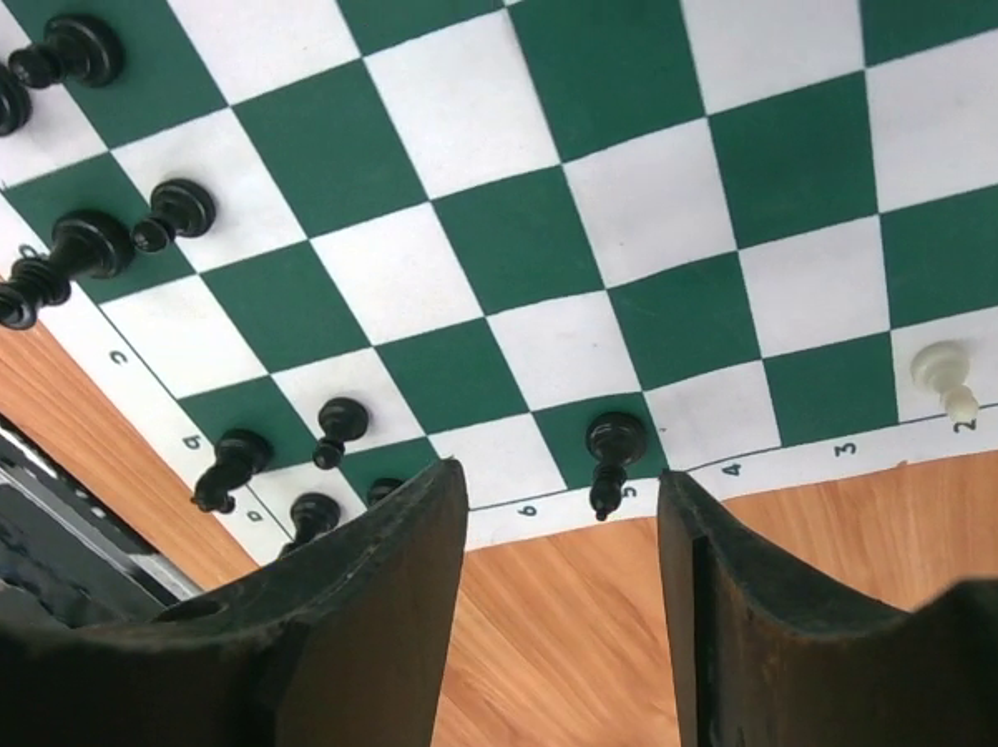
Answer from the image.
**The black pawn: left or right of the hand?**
right

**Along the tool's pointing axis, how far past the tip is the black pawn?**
around 4.9 centimetres

